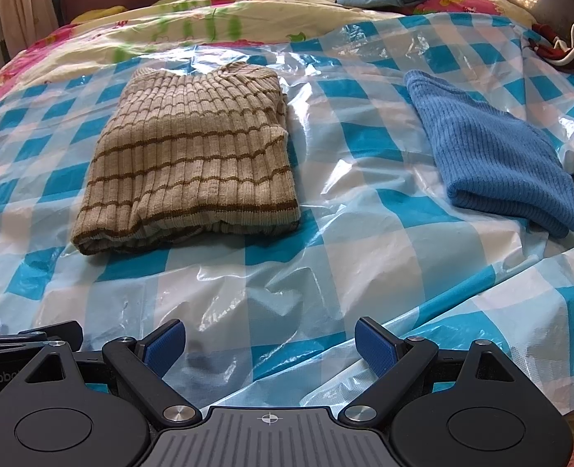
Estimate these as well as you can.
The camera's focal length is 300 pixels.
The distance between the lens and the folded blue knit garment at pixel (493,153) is 24.1 centimeters.
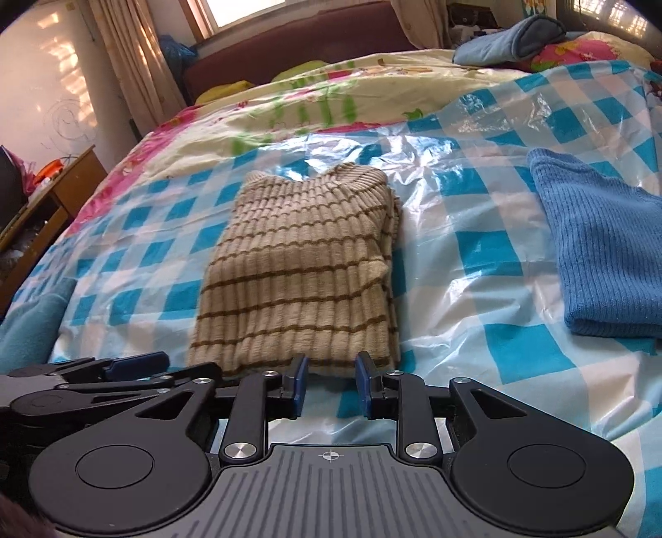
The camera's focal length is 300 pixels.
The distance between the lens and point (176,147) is 70.9 centimeters.
